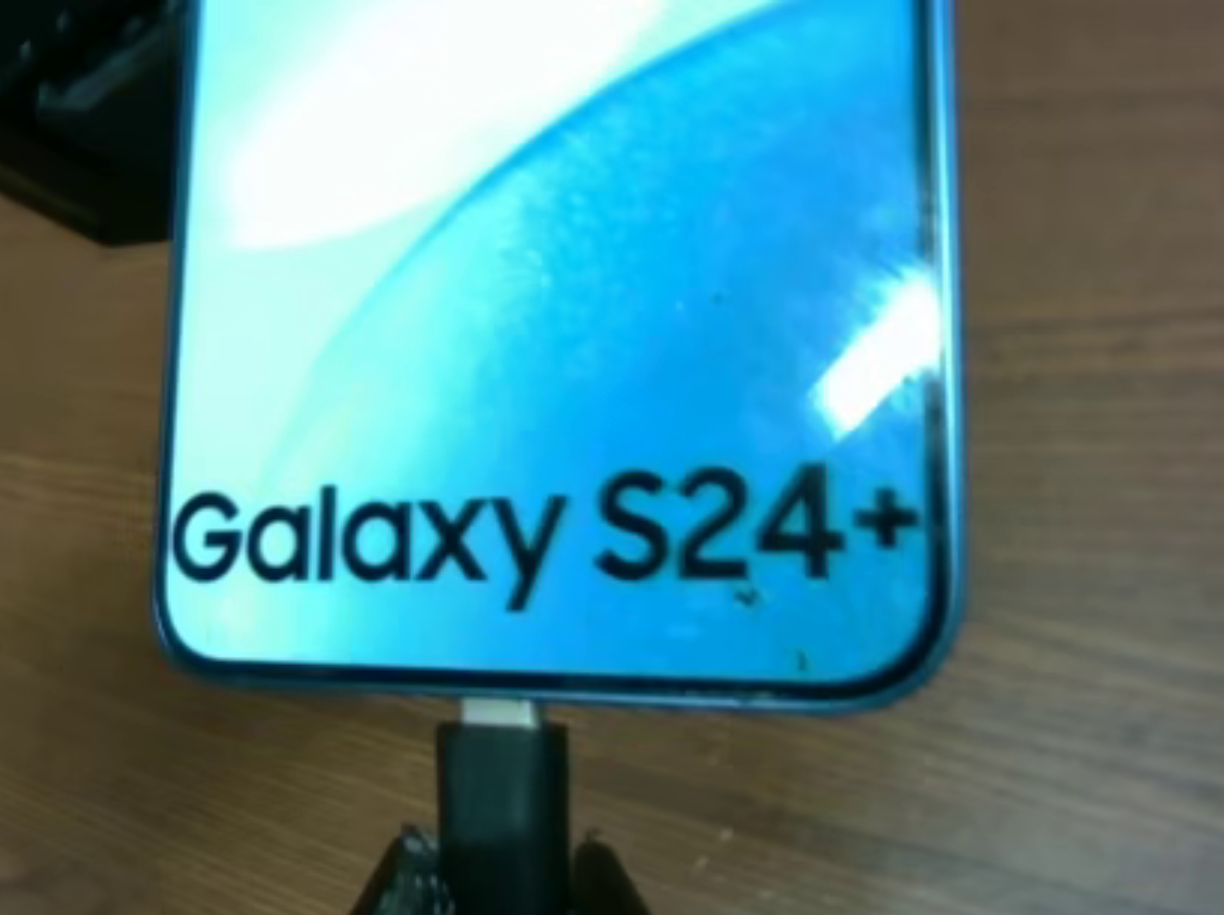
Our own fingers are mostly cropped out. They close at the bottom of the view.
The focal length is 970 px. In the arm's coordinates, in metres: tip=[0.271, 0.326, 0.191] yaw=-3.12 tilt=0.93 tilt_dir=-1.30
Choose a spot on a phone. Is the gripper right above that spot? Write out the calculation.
Phone: at (564, 393)
Where the gripper would land: (530, 891)
Error right in the picture ≈ 0.014 m
Error up in the picture ≈ 0.034 m
Picture right, in the arm's axes = (cos(yaw), sin(yaw)) = (cos(-3.12), sin(-3.12)) = (-1.000, -0.022)
Picture up, in the arm's axes = (-sin(yaw), cos(yaw)) = (0.022, -1.000)
Move = error right × picture right + error up × picture up = 0.014 × (-1.000, -0.022) + 0.034 × (0.022, -1.000) = (-0.013, -0.034) m
Target = tip + move = (0.271, 0.326) + (-0.013, -0.034) = (0.258, 0.292) m
Distance to move = √((-0.013)² + (-0.034)²) = 0.036 m
Lined up (within 0.02 m)? 0.036 ≥ 0.02, so no
